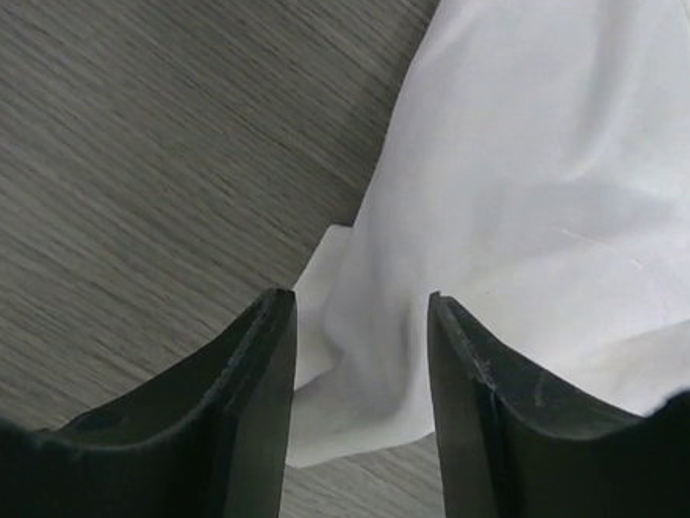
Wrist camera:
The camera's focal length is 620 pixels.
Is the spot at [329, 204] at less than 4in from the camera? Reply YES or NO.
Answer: NO
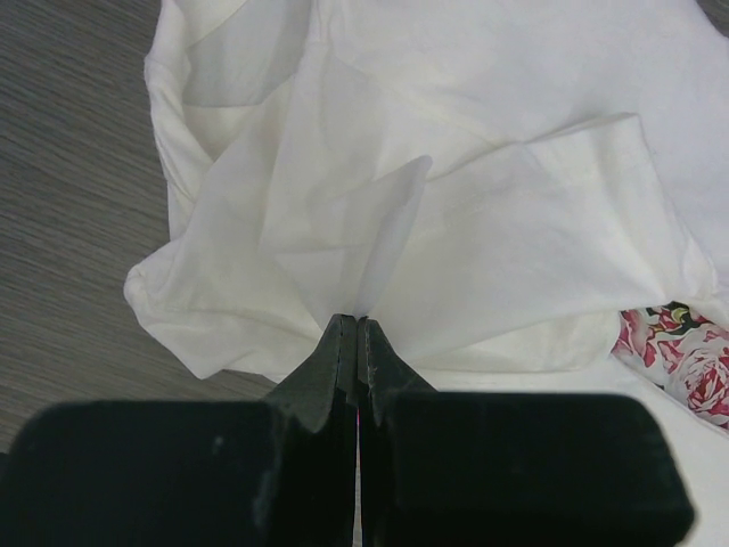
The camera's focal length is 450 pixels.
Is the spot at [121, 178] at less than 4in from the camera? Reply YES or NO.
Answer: NO
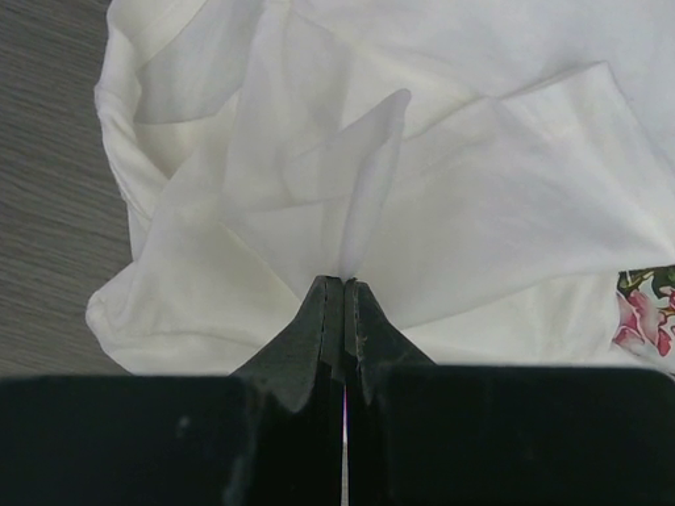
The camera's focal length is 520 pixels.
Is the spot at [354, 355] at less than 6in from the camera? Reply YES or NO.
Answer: YES
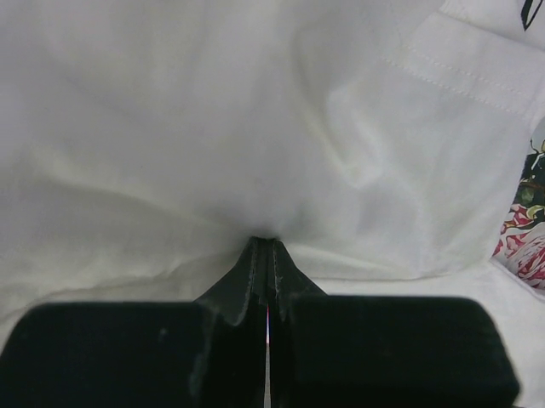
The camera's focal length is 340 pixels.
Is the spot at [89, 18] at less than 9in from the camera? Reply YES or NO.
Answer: YES
